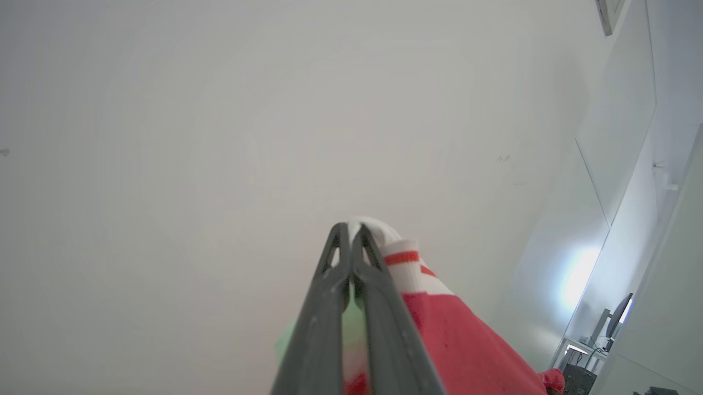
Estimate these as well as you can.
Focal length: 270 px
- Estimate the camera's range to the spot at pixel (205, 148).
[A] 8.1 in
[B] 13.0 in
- [A]
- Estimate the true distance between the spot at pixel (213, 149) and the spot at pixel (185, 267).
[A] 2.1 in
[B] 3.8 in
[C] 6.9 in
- [B]
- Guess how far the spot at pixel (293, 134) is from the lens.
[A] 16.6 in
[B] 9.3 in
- [B]
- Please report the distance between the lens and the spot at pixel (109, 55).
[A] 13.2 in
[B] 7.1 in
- [B]
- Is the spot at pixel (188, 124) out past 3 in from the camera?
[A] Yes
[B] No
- [A]
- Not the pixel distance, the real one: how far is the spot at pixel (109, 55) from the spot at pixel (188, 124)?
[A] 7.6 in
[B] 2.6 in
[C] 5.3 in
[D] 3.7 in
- [B]
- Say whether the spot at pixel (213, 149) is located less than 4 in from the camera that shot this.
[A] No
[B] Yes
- [A]
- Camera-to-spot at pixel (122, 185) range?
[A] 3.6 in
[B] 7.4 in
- [B]
